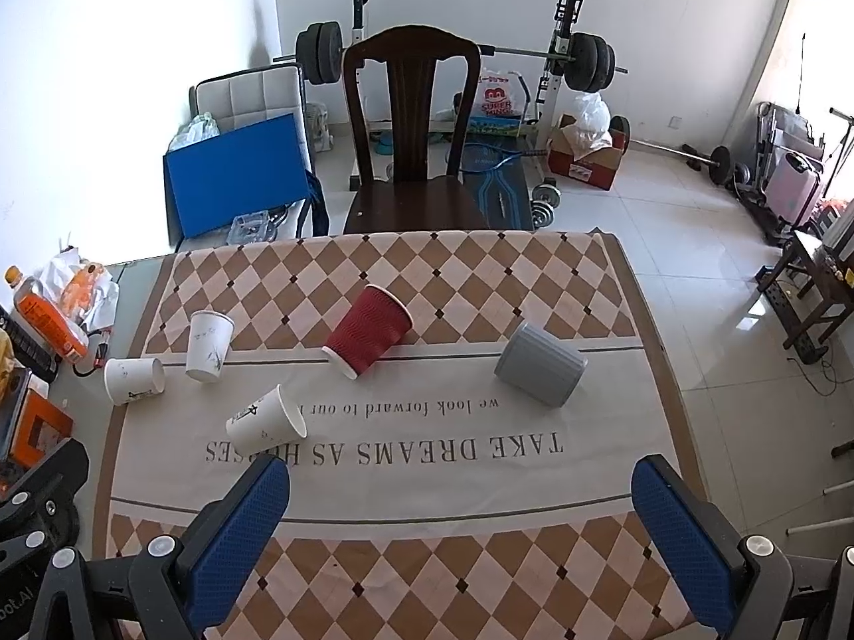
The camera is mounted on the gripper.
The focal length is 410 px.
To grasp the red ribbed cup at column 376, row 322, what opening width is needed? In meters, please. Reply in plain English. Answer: roughly 0.073 m
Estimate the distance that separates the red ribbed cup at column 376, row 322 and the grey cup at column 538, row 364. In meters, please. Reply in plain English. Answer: My estimate is 0.218 m.
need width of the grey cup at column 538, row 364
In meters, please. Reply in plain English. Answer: Probably around 0.104 m.
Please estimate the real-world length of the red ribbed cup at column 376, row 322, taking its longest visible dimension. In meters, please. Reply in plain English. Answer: 0.120 m end to end.
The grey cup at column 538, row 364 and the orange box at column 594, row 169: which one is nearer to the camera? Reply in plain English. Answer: The grey cup is closest.
